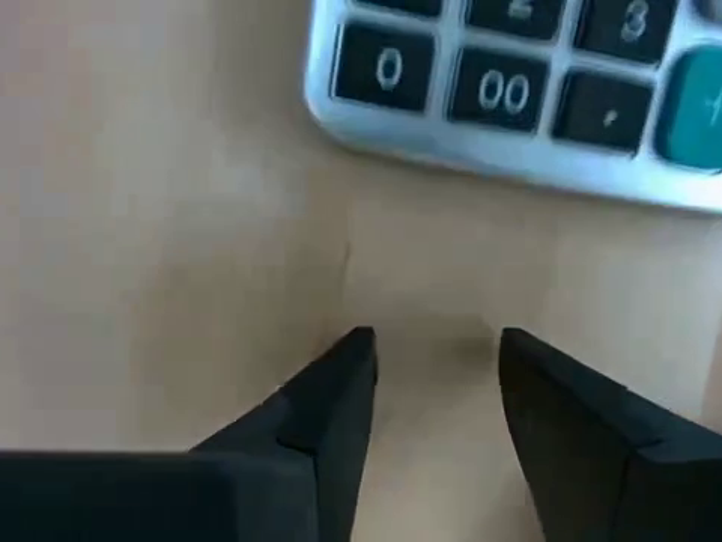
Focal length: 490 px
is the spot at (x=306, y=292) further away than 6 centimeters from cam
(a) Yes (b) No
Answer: (a) Yes
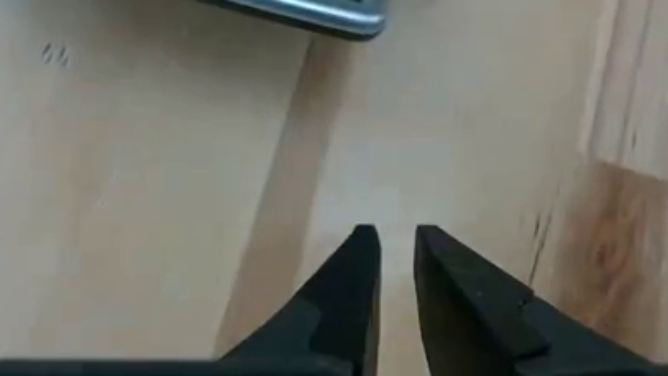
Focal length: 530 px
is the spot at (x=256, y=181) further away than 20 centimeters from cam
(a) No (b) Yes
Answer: (a) No
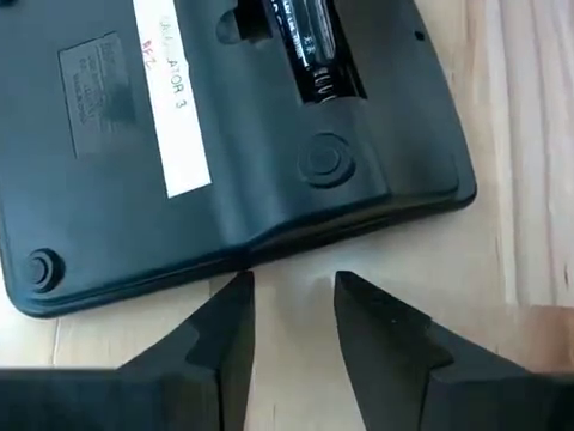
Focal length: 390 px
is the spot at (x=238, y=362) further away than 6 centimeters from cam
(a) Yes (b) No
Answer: (a) Yes
